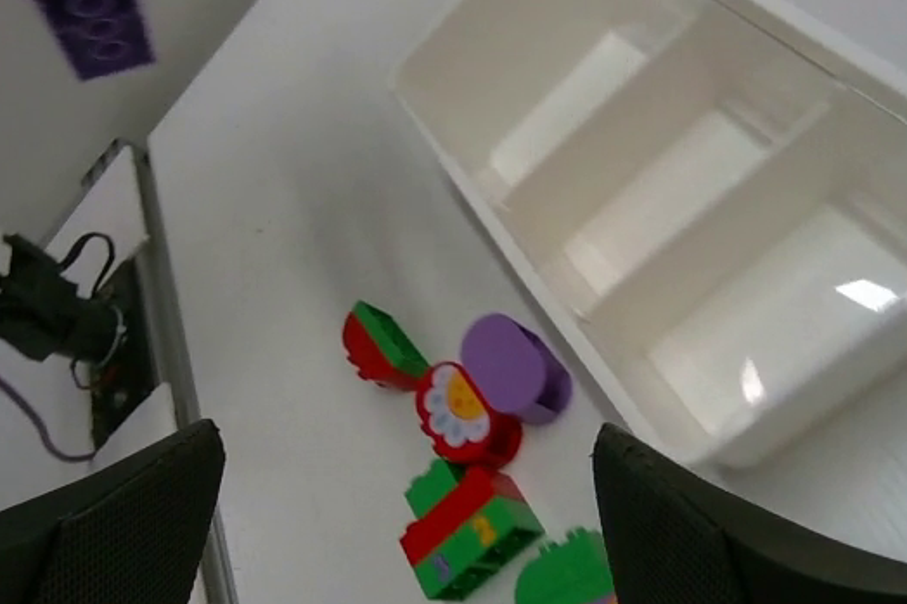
If the two were slid sideways, each keeping its distance from the camera, until they overlapped in the picture, which of the purple rounded brick @ <521, 378> or the purple lego @ <97, 23> would be partly hidden? The purple rounded brick.
Would the purple lego @ <97, 23> take up less of the picture if it were relocated to the purple rounded brick @ <521, 378>'s position? Yes.
If this photo were placed immediately to the left of another photo, would the purple lego @ <97, 23> be closer to the join than to this photo's outer edge? No.
Suppose the gripper picks items starting from the bottom of the frame and working up. Which of the purple lego @ <97, 23> or the purple rounded brick @ <521, 378> does it pick first? The purple rounded brick.
A point further along the ray from the purple rounded brick @ <521, 378> past the purple lego @ <97, 23> lies on which side of the purple lego @ <97, 23>, right or left? Left.
